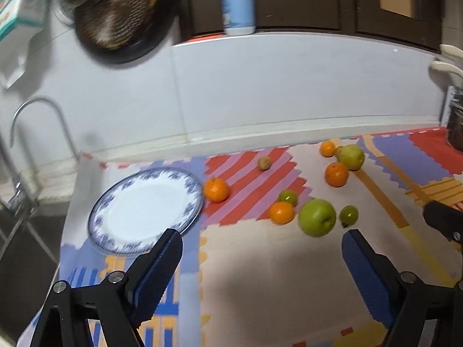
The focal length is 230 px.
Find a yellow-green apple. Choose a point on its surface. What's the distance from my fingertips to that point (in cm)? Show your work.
Where the fingertips would meet: pixel (261, 229), depth ≈ 13.1 cm
Yellow-green apple: pixel (351, 157), depth ≈ 39.2 cm
Ahead = object depth − fingertip depth = 39.2 − 13.1 = 26.1 cm
Right of the fingertips ≈ 16.6 cm
Down from the fingertips ≈ -5.9 cm
Straight-line distance = √(ahead² + right² + down²) = √(26.1² + 16.6² + (-5.9)²) = 31.5 cm
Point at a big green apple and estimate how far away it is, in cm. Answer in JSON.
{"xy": [317, 217], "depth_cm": 26.8}
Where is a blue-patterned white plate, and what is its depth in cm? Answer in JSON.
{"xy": [147, 211], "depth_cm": 34.0}
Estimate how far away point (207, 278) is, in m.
0.242
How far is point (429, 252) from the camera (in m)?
0.233
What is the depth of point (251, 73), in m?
0.406
